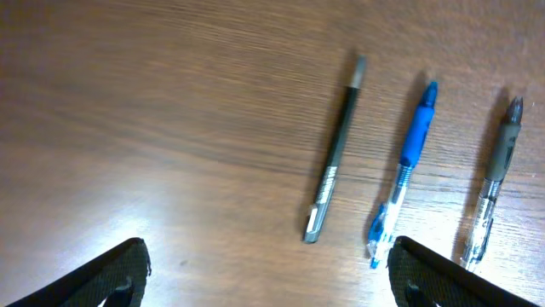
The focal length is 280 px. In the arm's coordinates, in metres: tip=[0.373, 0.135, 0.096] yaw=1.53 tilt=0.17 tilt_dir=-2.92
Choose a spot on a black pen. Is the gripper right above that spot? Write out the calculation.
Black pen: pixel (318, 210)
Spot straight below the gripper: (279, 157)
Gap right in the picture ≈ 0.031 m
Gap up in the picture ≈ -0.037 m
Picture right, in the arm's axes = (cos(yaw), sin(yaw)) = (cos(1.53), sin(1.53)) = (0.041, 0.999)
Picture up, in the arm's axes = (-sin(yaw), cos(yaw)) = (-0.999, 0.041)
Move = gap right × picture right + gap up × picture up = 0.031 × (0.041, 0.999) + (-0.037) × (-0.999, 0.041) = (0.038, 0.029) m
Target = tip + move = (0.373, 0.135) + (0.038, 0.029) = (0.411, 0.164) m
Distance to move = √(0.038² + 0.029²) = 0.048 m
Lined up (within 0.02 m)? 0.048 ≥ 0.02, so no
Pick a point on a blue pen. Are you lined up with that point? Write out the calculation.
Blue pen: pixel (381, 240)
Spot straight below the gripper: (279, 157)
Gap right in the picture ≈ 0.080 m
Gap up in the picture ≈ -0.062 m
Picture right, in the arm's axes = (cos(yaw), sin(yaw)) = (cos(1.53), sin(1.53)) = (0.041, 0.999)
Picture up, in the arm's axes = (-sin(yaw), cos(yaw)) = (-0.999, 0.041)
Move = gap right × picture right + gap up × picture up = 0.080 × (0.041, 0.999) + (-0.062) × (-0.999, 0.041) = (0.065, 0.077) m
Target = tip + move = (0.373, 0.135) + (0.065, 0.077) = (0.438, 0.212) m
Distance to move = √(0.065² + 0.077²) = 0.101 m
Lined up (within 0.02 m)? 0.101 ≥ 0.02, so no
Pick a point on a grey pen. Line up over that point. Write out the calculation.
Grey pen: pixel (509, 128)
Spot straight below the gripper: (279, 157)
Gap right in the picture ≈ 0.152 m
Gap up in the picture ≈ 0.026 m
Picture right, in the arm's axes = (cos(yaw), sin(yaw)) = (cos(1.53), sin(1.53)) = (0.041, 0.999)
Picture up, in the arm's axes = (-sin(yaw), cos(yaw)) = (-0.999, 0.041)
Move = gap right × picture right + gap up × picture up = 0.152 × (0.041, 0.999) + 0.026 × (-0.999, 0.041) = (-0.020, 0.153) m
Target = tip + move = (0.373, 0.135) + (-0.020, 0.153) = (0.353, 0.288) m
Distance to move = √((-0.020)² + 0.153²) = 0.154 m
Lined up to begin with (within 0.02 m)? 0.154 ≥ 0.02, so no
